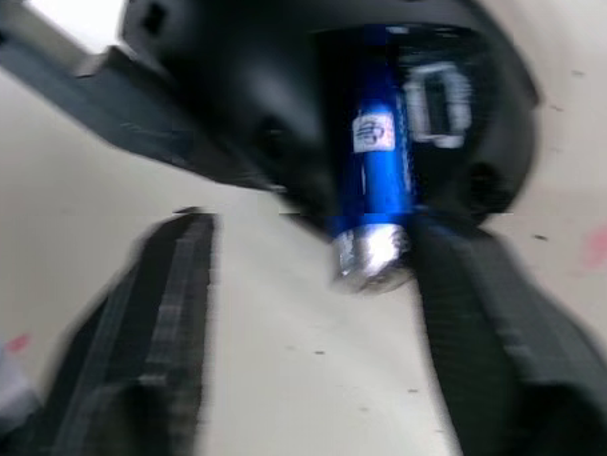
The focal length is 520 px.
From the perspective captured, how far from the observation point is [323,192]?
4.23 inches

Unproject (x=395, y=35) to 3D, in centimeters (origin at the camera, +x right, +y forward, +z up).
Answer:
(1.8, 10.3, 3.9)

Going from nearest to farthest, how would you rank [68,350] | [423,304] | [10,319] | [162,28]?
[68,350] < [423,304] < [162,28] < [10,319]

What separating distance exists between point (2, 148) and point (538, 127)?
15.4cm

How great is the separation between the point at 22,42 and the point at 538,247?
114mm

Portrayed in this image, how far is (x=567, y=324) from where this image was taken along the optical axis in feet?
0.220

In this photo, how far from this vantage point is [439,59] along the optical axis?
106 mm

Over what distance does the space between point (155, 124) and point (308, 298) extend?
0.056 metres

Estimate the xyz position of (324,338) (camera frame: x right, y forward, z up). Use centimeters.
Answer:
(0.5, 13.0, -2.6)

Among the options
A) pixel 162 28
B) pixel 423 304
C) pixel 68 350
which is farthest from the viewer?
pixel 162 28

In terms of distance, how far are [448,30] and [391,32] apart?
0.011 metres

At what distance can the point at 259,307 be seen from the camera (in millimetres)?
134

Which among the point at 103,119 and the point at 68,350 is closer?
the point at 68,350

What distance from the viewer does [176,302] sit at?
6.6 cm

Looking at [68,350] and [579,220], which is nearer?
[68,350]

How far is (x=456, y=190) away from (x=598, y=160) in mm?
34

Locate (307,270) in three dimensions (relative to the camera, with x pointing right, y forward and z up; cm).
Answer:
(0.1, 13.1, -1.0)

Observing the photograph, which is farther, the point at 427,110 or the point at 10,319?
the point at 10,319

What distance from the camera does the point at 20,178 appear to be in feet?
0.511

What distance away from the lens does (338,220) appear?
0.354 ft

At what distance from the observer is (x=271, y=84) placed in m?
0.104

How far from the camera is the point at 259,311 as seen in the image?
0.439ft

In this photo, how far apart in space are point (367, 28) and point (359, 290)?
52 mm
